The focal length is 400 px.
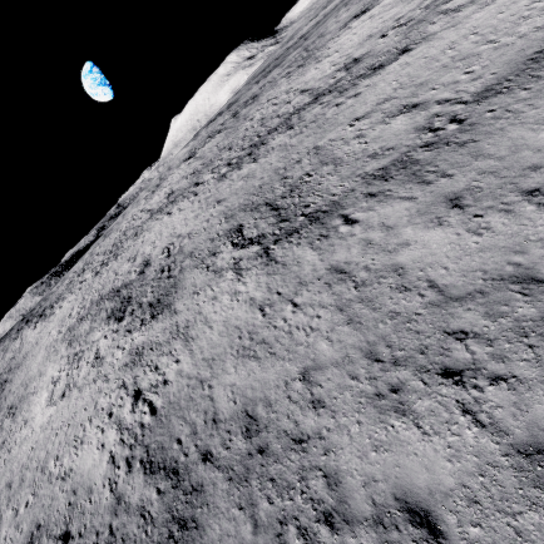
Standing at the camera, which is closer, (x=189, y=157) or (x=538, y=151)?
(x=538, y=151)

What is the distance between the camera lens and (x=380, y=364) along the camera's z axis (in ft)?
35.1

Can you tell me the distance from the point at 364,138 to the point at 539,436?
1631 centimetres

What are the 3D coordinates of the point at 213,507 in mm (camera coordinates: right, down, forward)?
(-1602, 6384, 11041)

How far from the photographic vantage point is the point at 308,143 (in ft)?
84.1

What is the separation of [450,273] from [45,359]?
4100cm

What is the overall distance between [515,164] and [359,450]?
9.59 m

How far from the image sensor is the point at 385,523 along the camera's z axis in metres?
8.10

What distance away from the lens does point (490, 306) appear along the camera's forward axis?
979 cm

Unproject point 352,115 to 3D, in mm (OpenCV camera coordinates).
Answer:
(4744, -9243, 23594)

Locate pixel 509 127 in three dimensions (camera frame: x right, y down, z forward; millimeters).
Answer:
(7992, -4905, 13651)

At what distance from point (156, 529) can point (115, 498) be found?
3103 millimetres

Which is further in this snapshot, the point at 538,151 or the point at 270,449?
the point at 538,151

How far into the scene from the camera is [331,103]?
91.7 feet

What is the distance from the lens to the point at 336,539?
334 inches

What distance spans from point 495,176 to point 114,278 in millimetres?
36313

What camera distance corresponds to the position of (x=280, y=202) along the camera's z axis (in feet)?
73.3

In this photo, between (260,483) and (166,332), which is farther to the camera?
(166,332)

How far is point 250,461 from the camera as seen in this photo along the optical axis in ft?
37.0

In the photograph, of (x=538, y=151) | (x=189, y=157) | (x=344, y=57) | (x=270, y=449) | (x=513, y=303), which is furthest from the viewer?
(x=189, y=157)

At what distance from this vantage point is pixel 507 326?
920cm

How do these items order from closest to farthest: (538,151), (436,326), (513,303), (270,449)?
(513,303) → (436,326) → (270,449) → (538,151)

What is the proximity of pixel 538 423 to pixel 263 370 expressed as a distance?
25.9 ft
